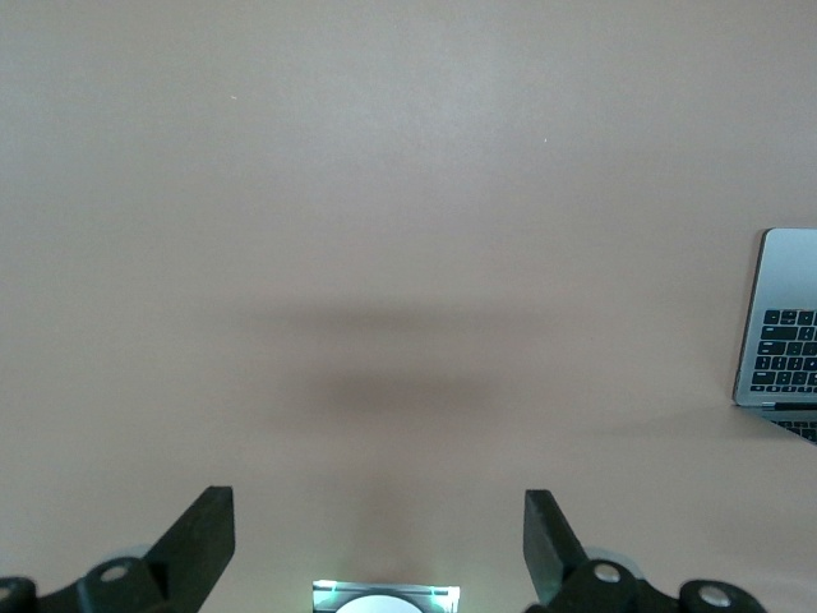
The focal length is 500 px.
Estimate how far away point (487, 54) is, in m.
0.500
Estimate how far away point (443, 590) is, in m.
0.653
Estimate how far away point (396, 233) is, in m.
0.542
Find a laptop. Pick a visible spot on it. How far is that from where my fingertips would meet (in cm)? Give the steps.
Where the fingertips would meet: pixel (381, 499), depth ~ 16.4 cm
Laptop: pixel (775, 382), depth ~ 57.9 cm
Ahead = object depth - fingertip depth = 57.9 - 16.4 = 41.5 cm
Right of the fingertips ~ 43.9 cm
Down from the fingertips ~ 2.1 cm
Distance = sqrt(ahead**2 + right**2 + down**2) = sqrt(41.5**2 + 43.9**2 + 2.1**2) = 60.4 cm
